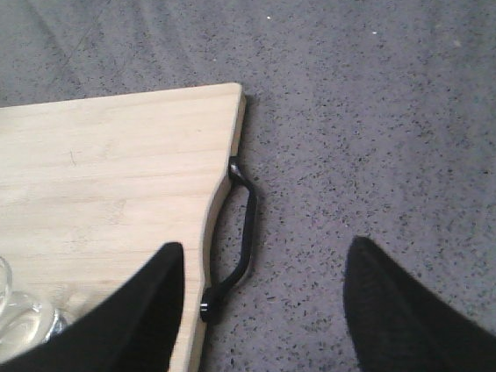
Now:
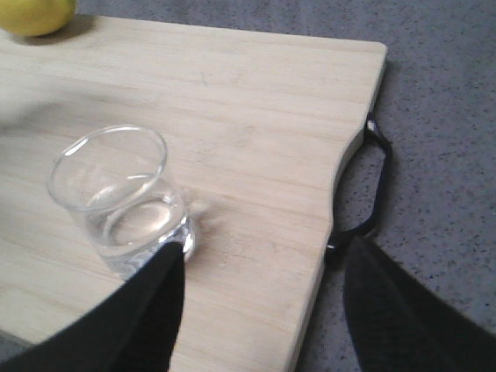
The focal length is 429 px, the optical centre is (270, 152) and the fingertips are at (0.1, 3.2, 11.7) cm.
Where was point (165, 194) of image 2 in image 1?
[34, 303]
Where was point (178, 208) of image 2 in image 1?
[44, 315]
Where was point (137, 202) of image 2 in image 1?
[7, 321]
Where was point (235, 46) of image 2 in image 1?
[101, 116]
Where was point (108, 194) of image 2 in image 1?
out of view
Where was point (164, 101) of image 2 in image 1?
[35, 193]
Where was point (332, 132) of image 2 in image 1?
[197, 186]
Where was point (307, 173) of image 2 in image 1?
[178, 235]
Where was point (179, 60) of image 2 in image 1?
[47, 144]
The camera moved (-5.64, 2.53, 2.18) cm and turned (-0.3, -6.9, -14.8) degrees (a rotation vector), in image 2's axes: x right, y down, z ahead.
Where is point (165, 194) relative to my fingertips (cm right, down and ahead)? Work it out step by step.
In image 1: (34, 303)
Lens distortion: small
Without the rotation = (34, 303) rotated by (0.3, 6.9, 14.8) degrees = (69, 237)
Shift in x = 69 - 165 = -96 px
Pixels from centre = 69 - 270 = -201 px
Depth = (focal length * move right - pixels from centre * move ahead) / shift = (429 * (-5.64) - (-201) * 2.18) / (-96) = (-2419.56 - (-438.18)) / (-96) = -1981.38 / (-96) = 20.6 cm
Right of the camera = (x - centre x) * depth / focal length = (165 - 270) * 20.6 / 429 = -5.0 cm
Down from the camera = (y - centre y) * depth / focal length = (194 - 152) * 20.6 / 429 = 2.0 cm
From the fingertips = (right, down, depth) - fingertips = (-5.0, 2.0, 20.6) - (0.1, 3.2, 11.7) = (-5.1, -1.2, 8.9) cm
If I closed now, would that point be between the fingertips? no
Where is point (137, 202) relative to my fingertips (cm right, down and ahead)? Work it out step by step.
In image 1: (7, 321)
Lens distortion: small
Without the rotation = (7, 321) rotated by (0.3, 6.9, 14.8) degrees = (43, 246)
Shift in x = 43 - 137 = -94 px
Pixels from centre = 43 - 270 = -227 px
Depth = (focal length * move right - pixels from centre * move ahead) / shift = (429 * (-5.64) - (-227) * 2.18) / (-94) = (-2419.56 - (-494.86)) / (-94) = -1924.7 / (-94) = 20.5 cm
Right of the camera = (x - centre x) * depth / focal length = (137 - 270) * 20.5 / 429 = -6.4 cm
Down from the camera = (y - centre y) * depth / focal length = (202 - 152) * 20.5 / 429 = 2.4 cm
From the fingertips = (right, down, depth) - fingertips = (-6.4, 2.4, 20.5) - (0.1, 3.2, 11.7) = (-6.5, -0.8, 8.8) cm
If I closed now, would that point be between the fingertips? no
